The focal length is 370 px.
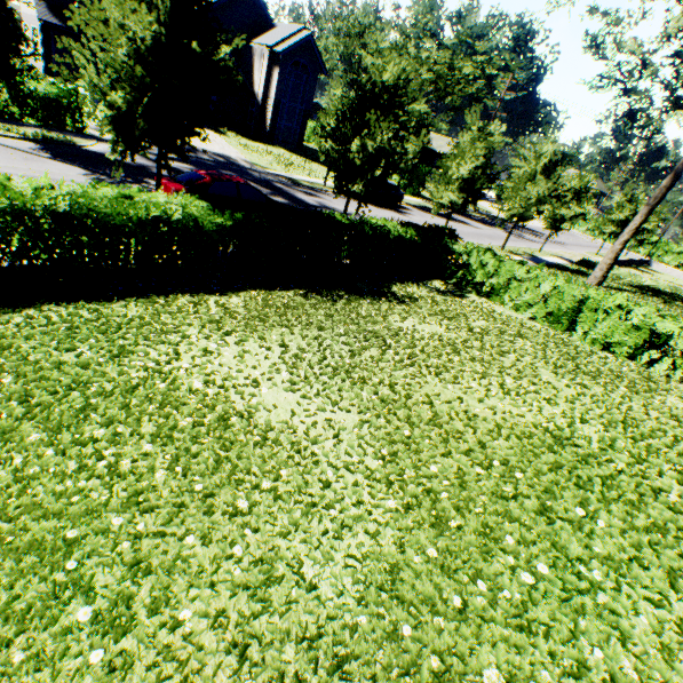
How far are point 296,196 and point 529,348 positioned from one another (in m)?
16.2

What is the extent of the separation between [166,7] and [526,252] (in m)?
27.4

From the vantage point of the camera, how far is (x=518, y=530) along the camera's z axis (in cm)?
357

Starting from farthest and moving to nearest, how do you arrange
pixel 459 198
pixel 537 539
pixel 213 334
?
pixel 459 198, pixel 213 334, pixel 537 539

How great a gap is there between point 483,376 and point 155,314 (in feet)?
20.8

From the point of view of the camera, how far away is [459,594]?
302 centimetres

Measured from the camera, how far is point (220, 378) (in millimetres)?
5388

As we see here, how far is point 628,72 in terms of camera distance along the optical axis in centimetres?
1806

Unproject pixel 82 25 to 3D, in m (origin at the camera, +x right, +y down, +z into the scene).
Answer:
(-5.05, -6.17, 6.94)

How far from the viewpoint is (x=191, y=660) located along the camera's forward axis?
2.44 m

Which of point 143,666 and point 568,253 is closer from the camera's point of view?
point 143,666

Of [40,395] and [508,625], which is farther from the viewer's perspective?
[40,395]

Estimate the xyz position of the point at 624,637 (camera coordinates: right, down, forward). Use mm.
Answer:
(2004, 2103, 2679)

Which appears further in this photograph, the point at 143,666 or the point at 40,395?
the point at 40,395

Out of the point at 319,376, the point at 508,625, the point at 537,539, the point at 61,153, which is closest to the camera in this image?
the point at 508,625

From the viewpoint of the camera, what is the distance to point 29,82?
16.0 meters

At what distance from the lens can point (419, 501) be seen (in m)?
3.93

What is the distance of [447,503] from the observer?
3869mm

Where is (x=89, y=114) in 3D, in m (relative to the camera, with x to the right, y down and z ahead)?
(-6.46, -5.82, 9.16)

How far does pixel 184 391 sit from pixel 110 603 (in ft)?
8.43

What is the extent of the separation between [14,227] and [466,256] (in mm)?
12474

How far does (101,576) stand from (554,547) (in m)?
3.73

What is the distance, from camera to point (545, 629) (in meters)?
2.73
